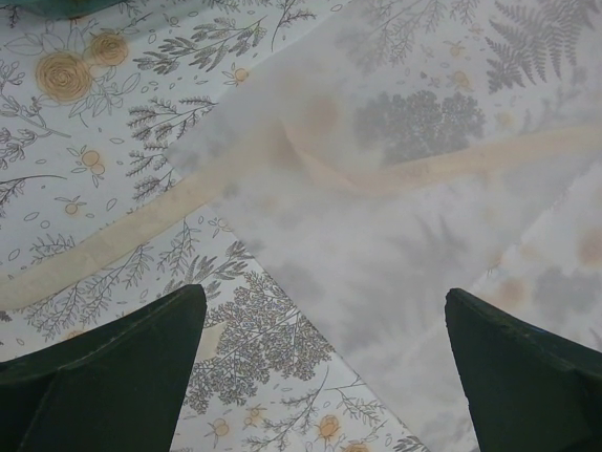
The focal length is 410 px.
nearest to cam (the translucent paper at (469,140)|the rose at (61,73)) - the rose
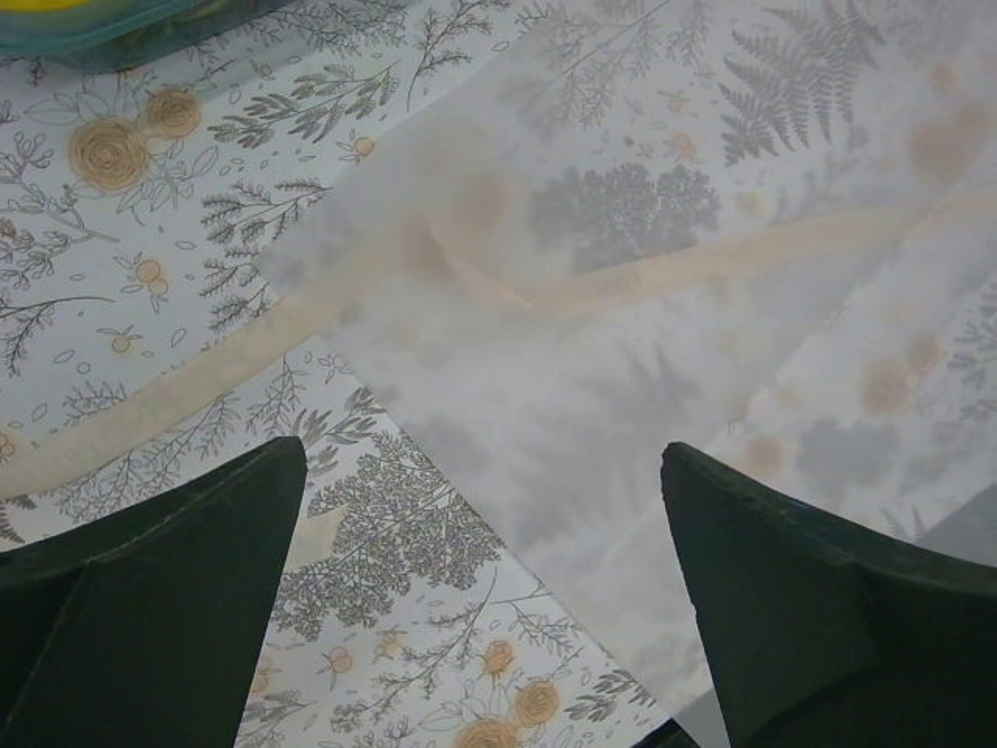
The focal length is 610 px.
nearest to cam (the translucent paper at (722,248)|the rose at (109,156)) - the rose
